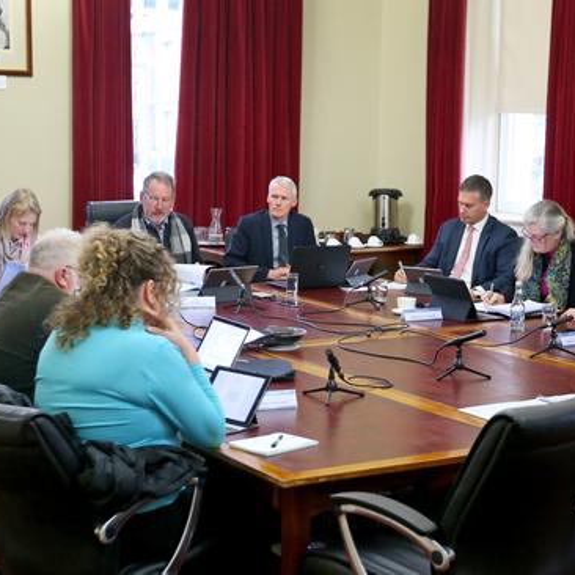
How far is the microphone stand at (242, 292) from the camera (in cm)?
498.4
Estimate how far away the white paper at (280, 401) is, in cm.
312.3
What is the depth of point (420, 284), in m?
5.445
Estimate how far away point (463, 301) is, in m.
4.699
